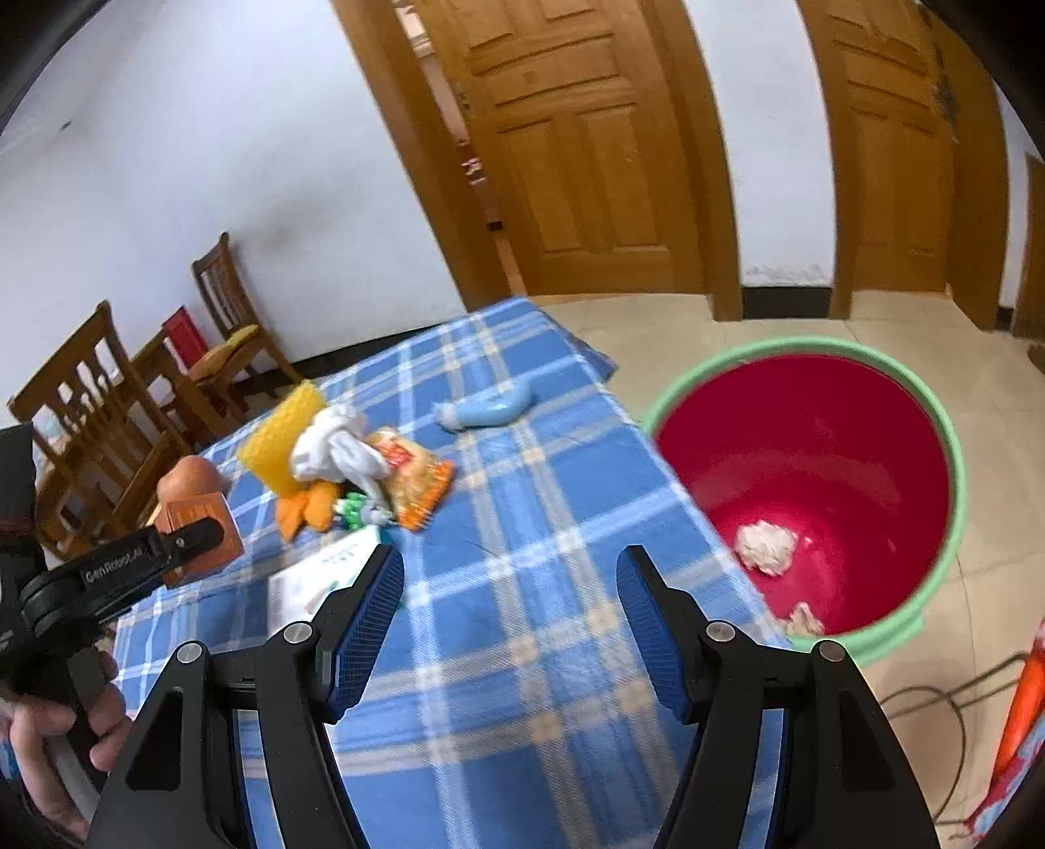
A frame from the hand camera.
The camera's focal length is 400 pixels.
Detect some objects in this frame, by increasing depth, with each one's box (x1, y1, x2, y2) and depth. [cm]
1. white box: [267, 526, 383, 635], 20.1 cm
2. white cloth: [290, 404, 391, 509], 23.2 cm
3. yellow sponge: [236, 381, 327, 497], 23.8 cm
4. green toy: [334, 492, 369, 532], 24.1 cm
5. orange snack package: [366, 426, 454, 532], 24.4 cm
6. orange plush toy: [276, 481, 340, 541], 25.5 cm
7. blue tube: [433, 379, 534, 432], 27.6 cm
8. round brown object: [157, 455, 224, 503], 30.3 cm
9. wooden chair: [189, 232, 302, 423], 142.9 cm

